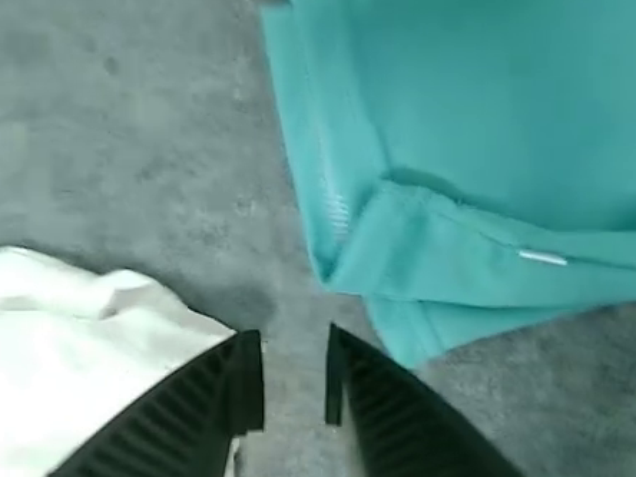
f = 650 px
lens-to-surface at (463,27) distance:
8.7 inches
camera depth of the surface at (108,211):
9.3 inches
the surface at (242,92) camera depth:
9.0 inches
